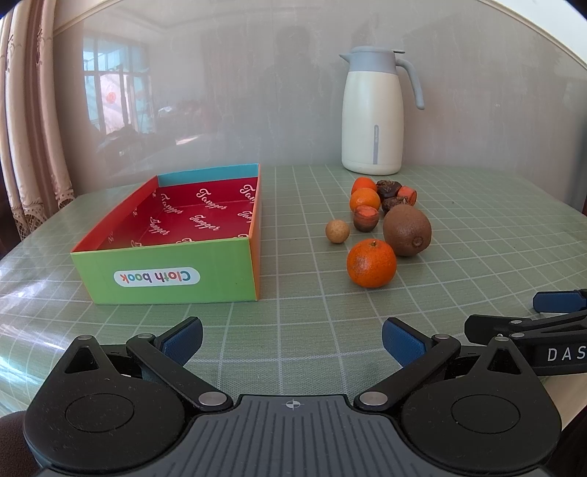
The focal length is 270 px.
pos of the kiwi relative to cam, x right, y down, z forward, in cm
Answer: (10.7, -2.6, 24.2)
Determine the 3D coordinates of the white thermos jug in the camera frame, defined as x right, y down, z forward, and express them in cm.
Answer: (14.7, -28.4, 44.2)
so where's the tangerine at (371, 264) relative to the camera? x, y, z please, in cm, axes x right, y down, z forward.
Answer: (6.2, 0.8, 21.0)
